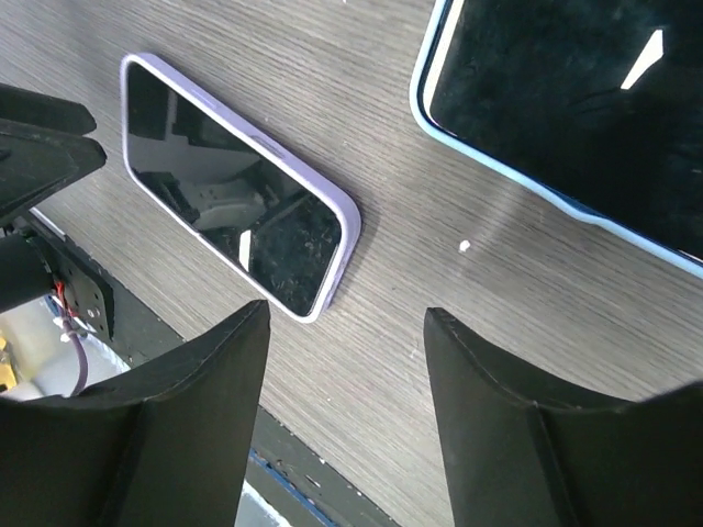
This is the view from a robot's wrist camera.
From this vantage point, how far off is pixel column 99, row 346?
Its depth is about 43.9 centimetres.
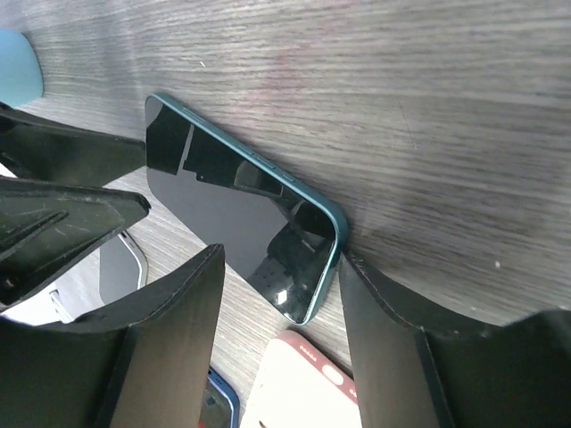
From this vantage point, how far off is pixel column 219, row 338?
Its depth is about 26.1 centimetres.
